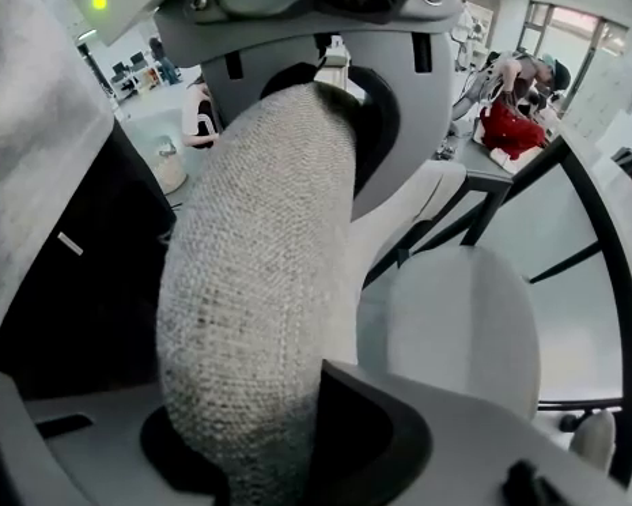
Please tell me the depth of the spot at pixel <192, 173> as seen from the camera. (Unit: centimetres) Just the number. 127.3
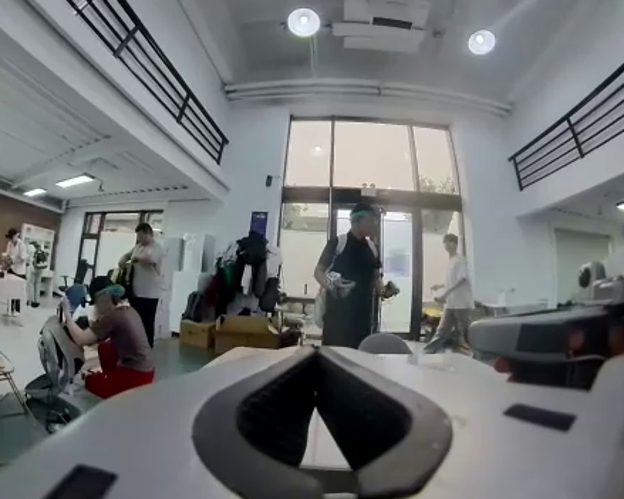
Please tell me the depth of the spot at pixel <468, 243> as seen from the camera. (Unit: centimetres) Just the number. 359.0
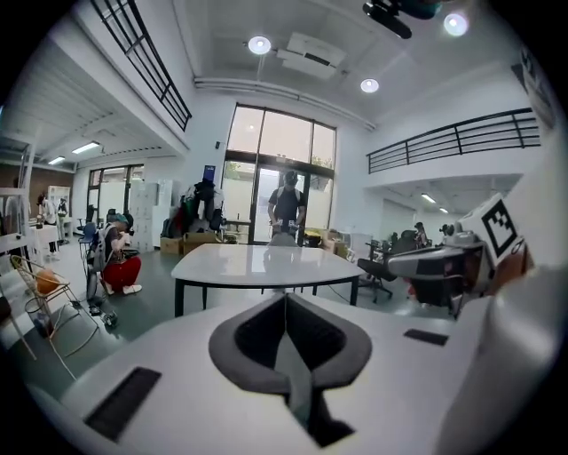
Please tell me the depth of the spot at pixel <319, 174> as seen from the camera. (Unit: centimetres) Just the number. 433.0
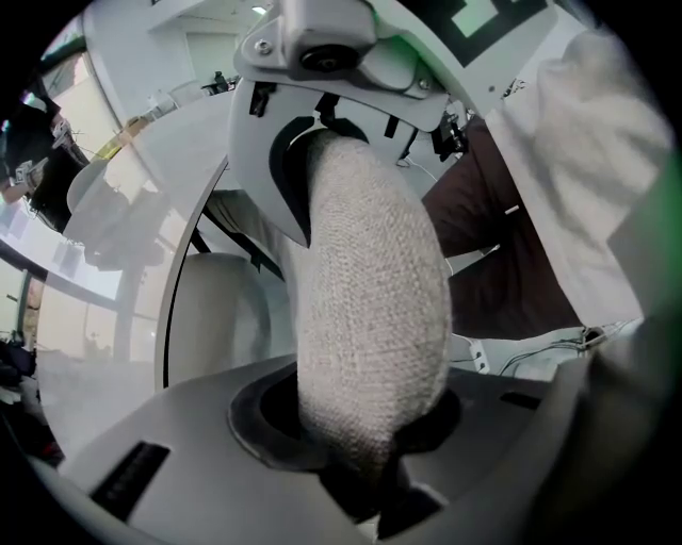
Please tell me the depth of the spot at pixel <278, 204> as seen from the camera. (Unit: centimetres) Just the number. 9.9
